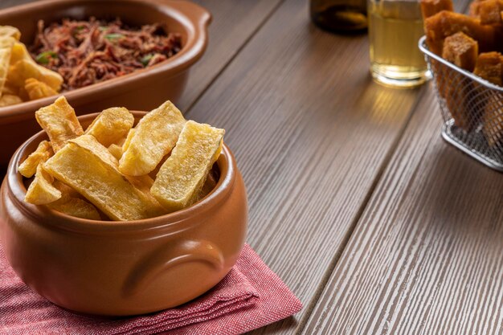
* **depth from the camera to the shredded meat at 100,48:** 0.980 metres
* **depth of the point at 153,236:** 0.661 metres
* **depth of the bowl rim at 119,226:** 0.655 metres
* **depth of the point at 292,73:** 1.055 metres
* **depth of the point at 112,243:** 0.657 metres
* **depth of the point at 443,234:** 0.810 metres
